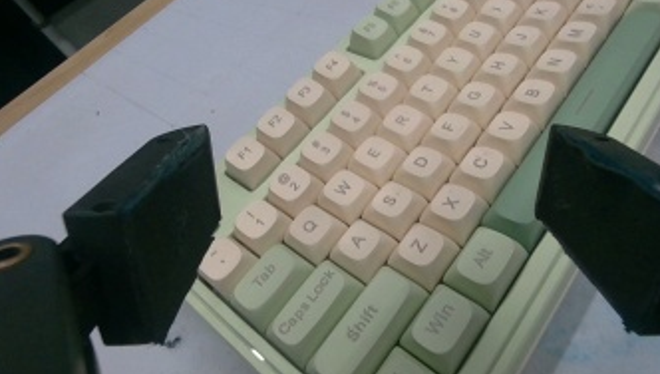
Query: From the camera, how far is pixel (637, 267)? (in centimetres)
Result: It's about 7.2 cm away.
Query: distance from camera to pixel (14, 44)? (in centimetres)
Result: I'd say 139.8 cm.
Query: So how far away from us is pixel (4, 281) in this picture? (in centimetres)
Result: I'd say 6.5 cm.
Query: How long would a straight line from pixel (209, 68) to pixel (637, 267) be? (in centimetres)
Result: About 28.8 cm, straight-line.
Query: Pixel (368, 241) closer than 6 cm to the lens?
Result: No
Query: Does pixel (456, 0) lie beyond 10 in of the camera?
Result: No
